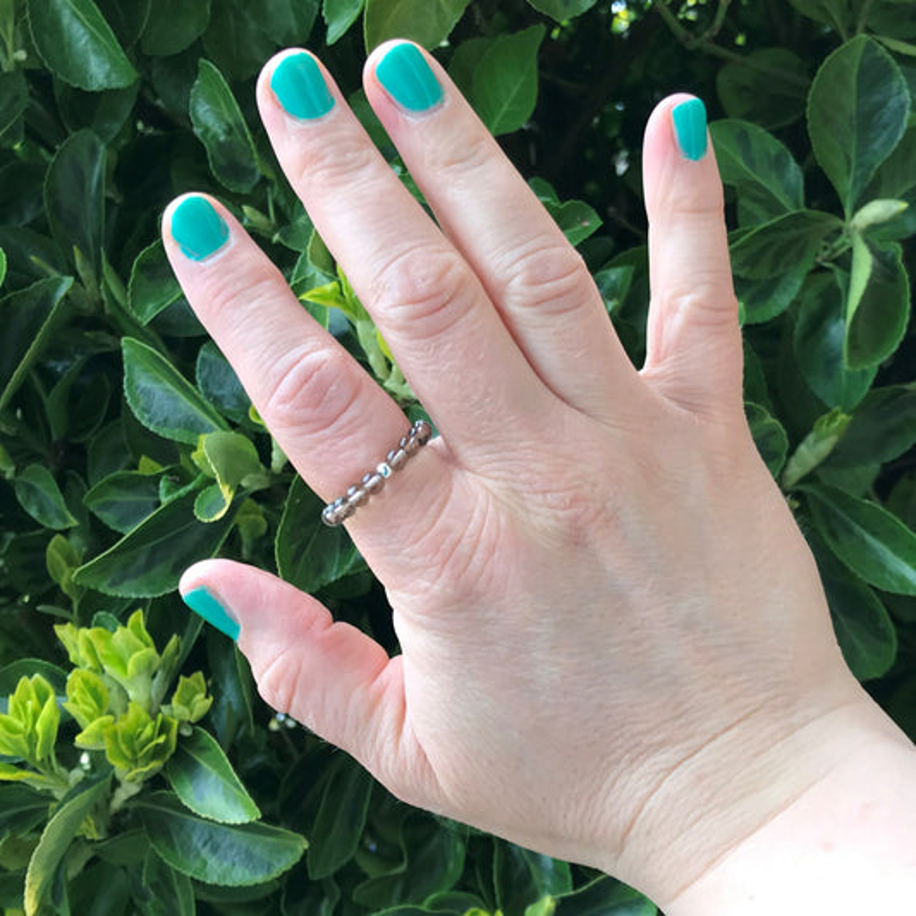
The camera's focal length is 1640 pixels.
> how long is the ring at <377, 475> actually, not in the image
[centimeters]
2.3 centimetres
